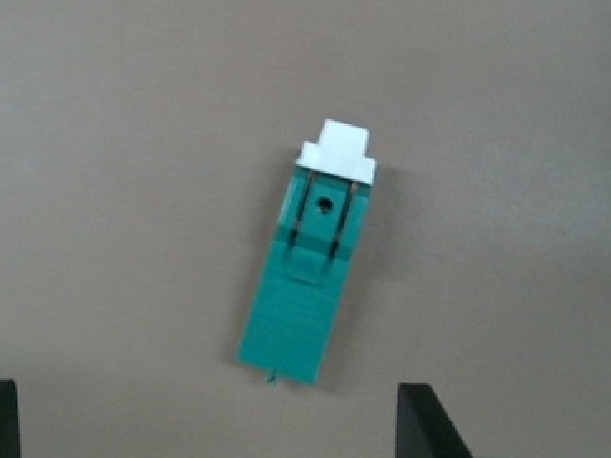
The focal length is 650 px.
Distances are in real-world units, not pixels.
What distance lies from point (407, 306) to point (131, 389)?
16.4 centimetres

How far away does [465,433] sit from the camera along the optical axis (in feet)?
1.221

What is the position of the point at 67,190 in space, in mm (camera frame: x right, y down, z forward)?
(-144, -23, 376)

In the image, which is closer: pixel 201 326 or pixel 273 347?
pixel 273 347

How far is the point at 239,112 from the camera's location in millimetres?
383

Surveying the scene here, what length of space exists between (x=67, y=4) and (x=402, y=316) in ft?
0.918

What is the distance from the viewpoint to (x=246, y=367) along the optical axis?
37.0 cm

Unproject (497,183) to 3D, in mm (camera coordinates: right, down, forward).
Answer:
(110, -27, 383)

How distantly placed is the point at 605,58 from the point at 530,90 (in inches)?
1.90

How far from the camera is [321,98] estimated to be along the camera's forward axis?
384 mm

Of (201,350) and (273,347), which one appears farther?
(201,350)

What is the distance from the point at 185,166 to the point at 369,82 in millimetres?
122

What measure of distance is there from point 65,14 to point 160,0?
2.40 inches

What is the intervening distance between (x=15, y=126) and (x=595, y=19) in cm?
35.7

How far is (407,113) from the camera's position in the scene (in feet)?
1.261

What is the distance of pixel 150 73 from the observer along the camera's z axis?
38.3 cm

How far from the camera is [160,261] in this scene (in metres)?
0.375

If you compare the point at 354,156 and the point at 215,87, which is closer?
the point at 354,156

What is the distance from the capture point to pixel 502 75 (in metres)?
0.387

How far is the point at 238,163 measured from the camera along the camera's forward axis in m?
0.380

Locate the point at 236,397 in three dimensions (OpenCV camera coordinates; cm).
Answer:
(-3.9, 9.4, 36.9)
